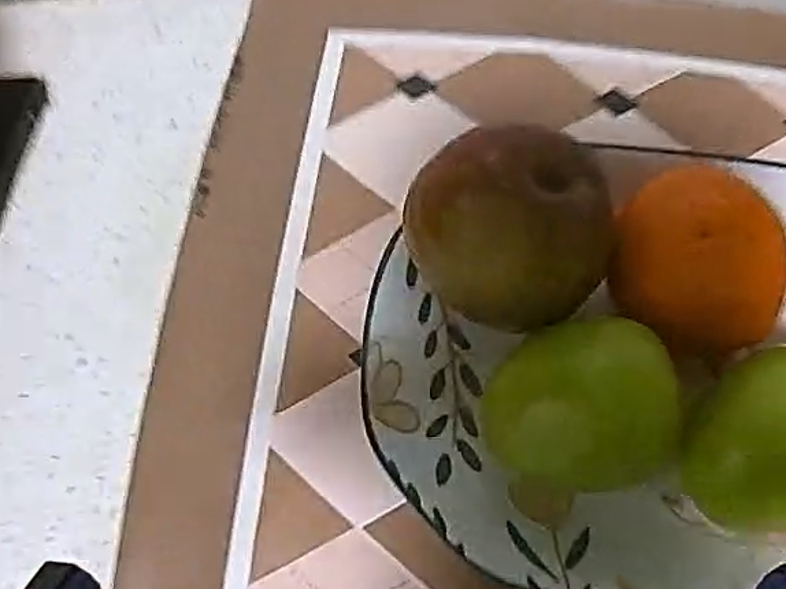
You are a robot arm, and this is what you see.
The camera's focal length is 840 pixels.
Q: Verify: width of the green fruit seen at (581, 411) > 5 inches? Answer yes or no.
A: No.
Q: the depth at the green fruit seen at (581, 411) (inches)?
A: 9
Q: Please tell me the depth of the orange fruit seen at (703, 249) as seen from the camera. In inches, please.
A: 10
